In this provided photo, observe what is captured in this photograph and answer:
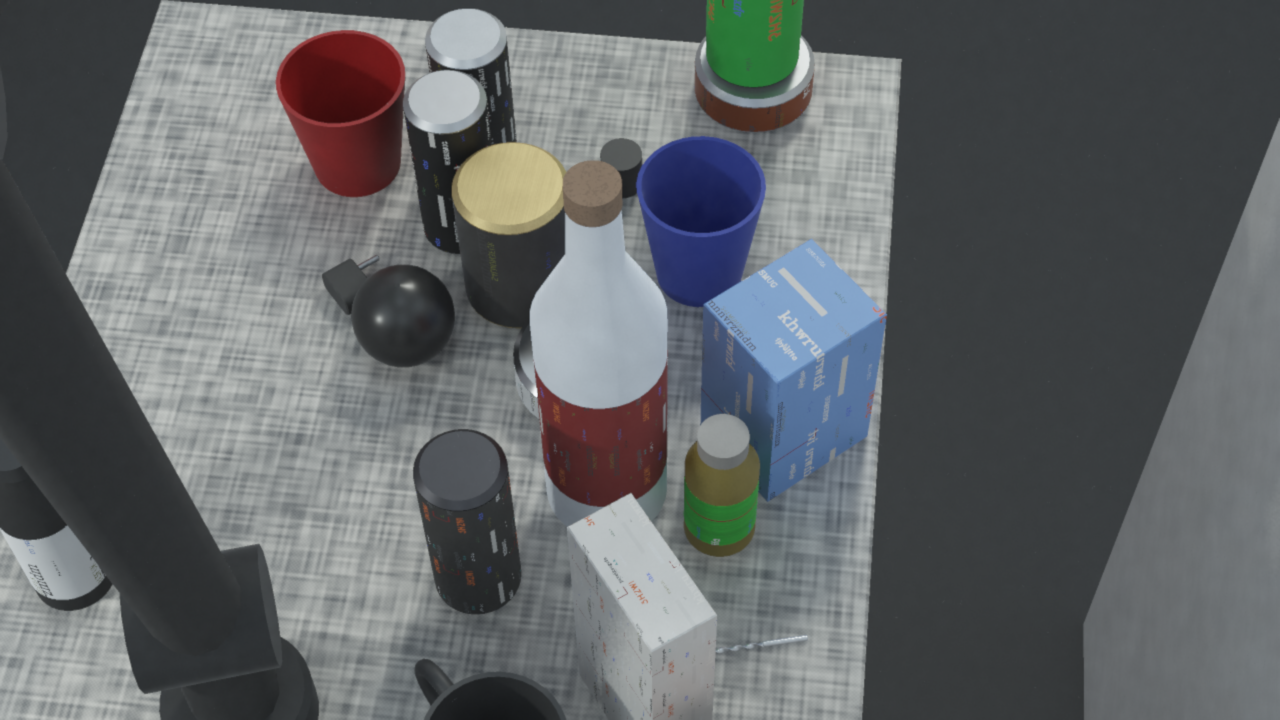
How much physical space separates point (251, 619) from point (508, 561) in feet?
0.612

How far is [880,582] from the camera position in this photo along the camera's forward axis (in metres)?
2.190

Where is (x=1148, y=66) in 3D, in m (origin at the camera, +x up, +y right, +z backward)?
(0.387, 0.671, -2.612)

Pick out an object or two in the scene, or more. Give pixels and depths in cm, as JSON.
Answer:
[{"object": "ball", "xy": [403, 315], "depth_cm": 124.9}]

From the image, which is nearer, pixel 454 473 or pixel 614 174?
pixel 614 174

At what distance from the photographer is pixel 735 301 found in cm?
115.9

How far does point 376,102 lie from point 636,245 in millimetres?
211

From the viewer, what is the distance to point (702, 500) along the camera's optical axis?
45.97 inches

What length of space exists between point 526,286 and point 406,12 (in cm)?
149.1

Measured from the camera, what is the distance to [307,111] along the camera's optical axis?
1369 mm

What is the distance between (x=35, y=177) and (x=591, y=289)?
5.486ft

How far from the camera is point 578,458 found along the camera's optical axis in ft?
3.776

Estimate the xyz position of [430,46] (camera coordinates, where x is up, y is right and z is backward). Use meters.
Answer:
(0.202, -0.135, -1.279)

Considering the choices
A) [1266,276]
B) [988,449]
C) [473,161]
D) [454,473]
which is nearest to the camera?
[454,473]

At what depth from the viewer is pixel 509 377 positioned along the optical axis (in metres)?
1.294

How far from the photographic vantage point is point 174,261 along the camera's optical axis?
1.350 m

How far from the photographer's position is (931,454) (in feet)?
7.486

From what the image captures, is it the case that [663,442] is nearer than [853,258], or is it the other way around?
[663,442]
